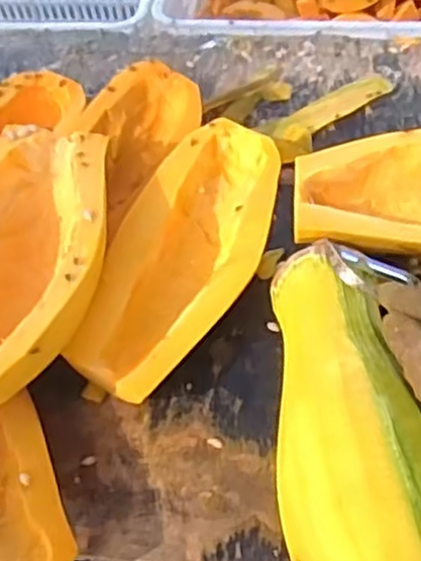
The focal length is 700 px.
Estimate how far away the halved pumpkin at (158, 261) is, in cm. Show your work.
Edges: (260, 133), (101, 388)
True size ≈ 25.7 cm
Size in the image = √((260 - 101)² + (388 - 133)²) = 301 px
Depth = focal length · true size / size in the image = 700 · 25.7 / 301 = 59.8 cm
